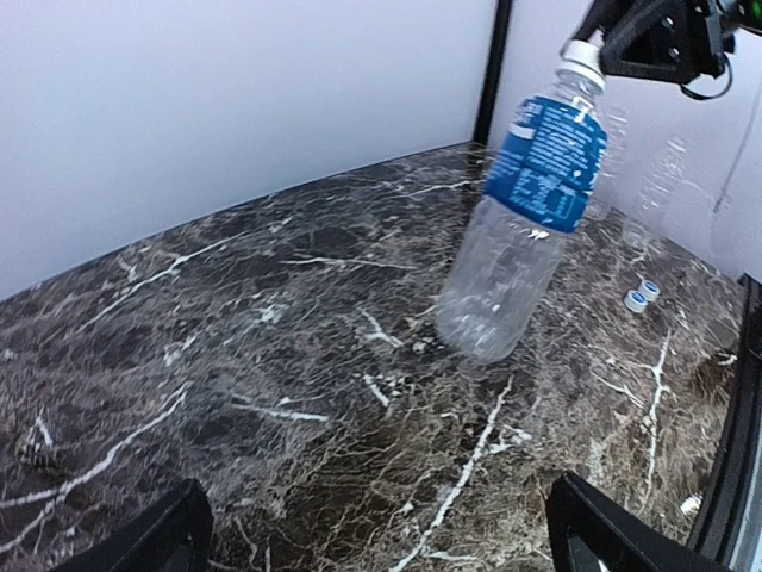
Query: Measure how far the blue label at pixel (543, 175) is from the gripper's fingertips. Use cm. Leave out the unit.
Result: 18.6
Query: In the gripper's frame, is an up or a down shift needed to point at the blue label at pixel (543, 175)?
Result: up
